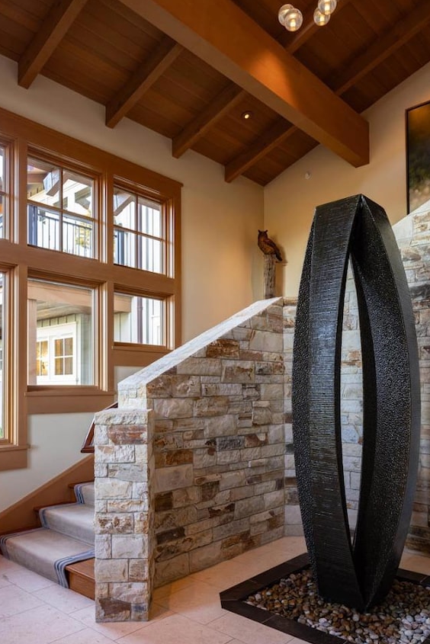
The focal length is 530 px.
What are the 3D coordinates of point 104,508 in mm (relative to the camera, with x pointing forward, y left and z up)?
(2732, 575, -967)

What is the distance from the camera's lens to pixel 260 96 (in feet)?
15.9

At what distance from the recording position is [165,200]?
5.82 metres

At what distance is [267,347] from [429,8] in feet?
12.1

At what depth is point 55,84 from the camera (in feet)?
15.5

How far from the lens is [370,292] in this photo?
303 centimetres

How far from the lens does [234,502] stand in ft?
12.0

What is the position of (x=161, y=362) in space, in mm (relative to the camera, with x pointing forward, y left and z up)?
(3438, 352, -264)

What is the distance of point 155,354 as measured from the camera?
547 cm

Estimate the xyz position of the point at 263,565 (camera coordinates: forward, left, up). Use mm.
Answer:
(3448, -314, -1586)

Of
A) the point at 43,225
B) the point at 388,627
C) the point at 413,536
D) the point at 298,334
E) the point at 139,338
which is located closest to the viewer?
the point at 388,627

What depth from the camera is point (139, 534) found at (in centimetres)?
270

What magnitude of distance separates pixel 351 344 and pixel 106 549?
2342mm

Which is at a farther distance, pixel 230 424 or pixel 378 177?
pixel 378 177

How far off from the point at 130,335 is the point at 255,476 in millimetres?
2144

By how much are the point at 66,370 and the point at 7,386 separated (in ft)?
1.93

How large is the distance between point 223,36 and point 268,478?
3.54 m

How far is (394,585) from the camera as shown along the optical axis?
3.16 m

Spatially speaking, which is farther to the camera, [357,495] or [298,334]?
[357,495]

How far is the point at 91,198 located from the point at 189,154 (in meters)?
1.55

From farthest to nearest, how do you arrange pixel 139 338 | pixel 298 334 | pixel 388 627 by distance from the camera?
pixel 139 338
pixel 298 334
pixel 388 627

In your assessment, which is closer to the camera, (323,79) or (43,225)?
(43,225)

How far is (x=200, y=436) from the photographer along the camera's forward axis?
3.45 metres
